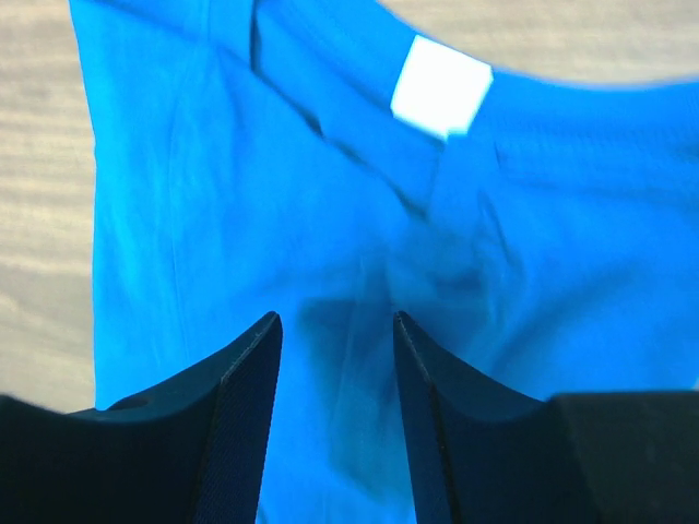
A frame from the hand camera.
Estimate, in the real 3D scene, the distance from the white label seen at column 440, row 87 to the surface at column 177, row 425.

12.0 cm.

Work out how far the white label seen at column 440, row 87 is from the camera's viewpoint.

13.5 cm.

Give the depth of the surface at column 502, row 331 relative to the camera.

13.9 cm.

